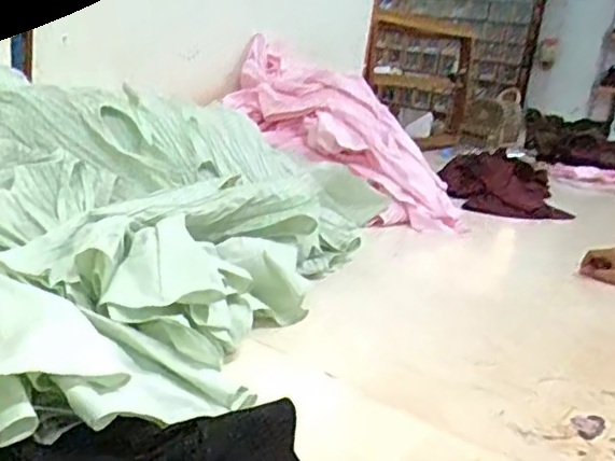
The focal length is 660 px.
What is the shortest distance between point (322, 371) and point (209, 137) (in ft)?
1.796

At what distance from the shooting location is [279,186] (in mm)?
1021

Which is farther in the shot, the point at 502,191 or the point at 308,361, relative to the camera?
the point at 502,191

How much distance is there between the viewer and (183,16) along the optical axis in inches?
61.63

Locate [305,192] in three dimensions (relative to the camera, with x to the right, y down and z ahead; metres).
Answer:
(-0.003, -0.060, 1.036)

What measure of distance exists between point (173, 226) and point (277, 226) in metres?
0.229

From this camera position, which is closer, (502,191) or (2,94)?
(2,94)

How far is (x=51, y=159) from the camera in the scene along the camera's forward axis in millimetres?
961

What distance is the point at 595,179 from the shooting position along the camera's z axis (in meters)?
2.188

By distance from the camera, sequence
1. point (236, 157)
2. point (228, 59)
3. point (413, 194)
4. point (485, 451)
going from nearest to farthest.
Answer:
point (485, 451), point (236, 157), point (413, 194), point (228, 59)

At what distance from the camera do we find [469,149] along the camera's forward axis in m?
2.411

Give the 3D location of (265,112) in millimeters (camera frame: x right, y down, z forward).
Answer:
(-100, -280, 1562)

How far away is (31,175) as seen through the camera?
94.3cm

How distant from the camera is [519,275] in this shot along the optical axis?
3.998 ft

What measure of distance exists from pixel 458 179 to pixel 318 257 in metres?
1.046

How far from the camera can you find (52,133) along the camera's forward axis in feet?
3.466

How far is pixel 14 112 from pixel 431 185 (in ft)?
2.930

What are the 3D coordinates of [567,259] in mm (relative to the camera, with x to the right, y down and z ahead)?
(570, 63, 1447)

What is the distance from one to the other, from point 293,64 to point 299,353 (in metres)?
1.048

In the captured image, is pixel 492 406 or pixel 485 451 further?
pixel 492 406

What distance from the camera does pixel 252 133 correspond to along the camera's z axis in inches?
53.01

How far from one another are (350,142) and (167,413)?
37.83 inches

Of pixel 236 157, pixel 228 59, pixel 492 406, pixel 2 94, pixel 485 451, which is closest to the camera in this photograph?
pixel 485 451
